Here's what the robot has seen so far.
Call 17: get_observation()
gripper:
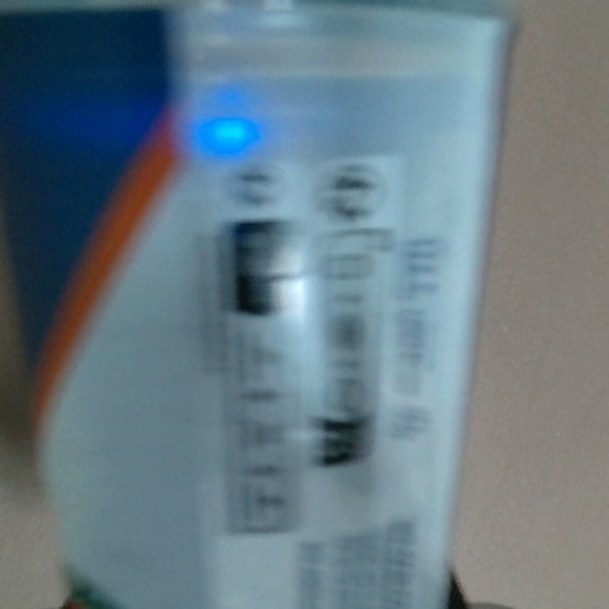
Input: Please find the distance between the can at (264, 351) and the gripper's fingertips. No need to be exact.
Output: 4 inches
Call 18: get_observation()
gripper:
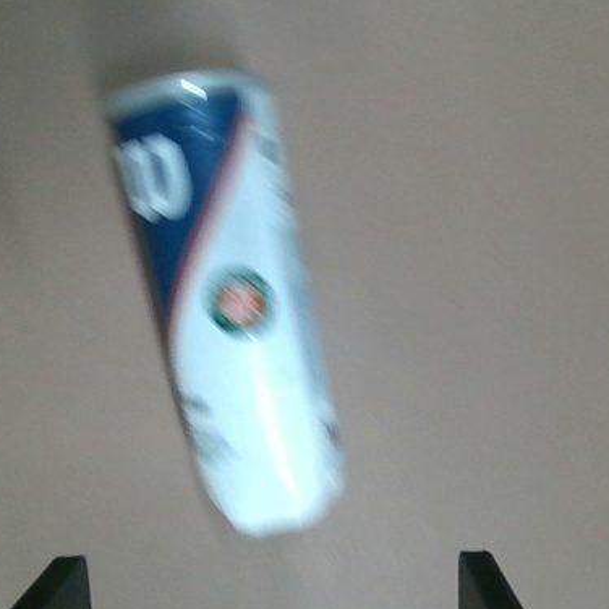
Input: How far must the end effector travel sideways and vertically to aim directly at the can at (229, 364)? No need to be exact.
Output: 1 inch left / 1 inch up
